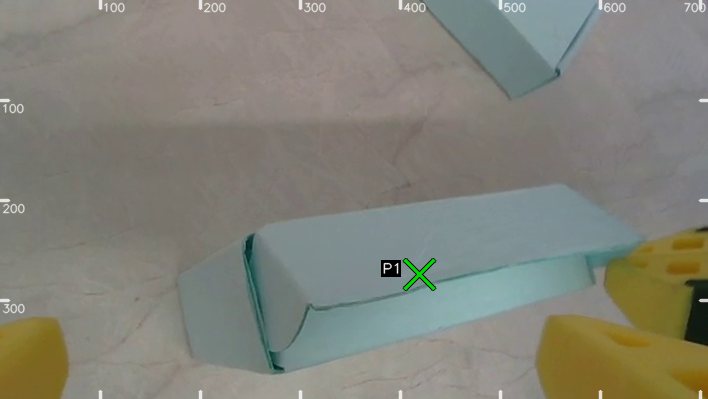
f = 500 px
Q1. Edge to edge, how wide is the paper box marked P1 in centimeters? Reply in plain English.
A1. roughly 4.3 centimetres

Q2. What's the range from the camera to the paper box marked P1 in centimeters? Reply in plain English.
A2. 14.6 centimetres from the camera.

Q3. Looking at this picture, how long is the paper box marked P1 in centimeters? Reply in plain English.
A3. It's about 18.7 centimetres long.

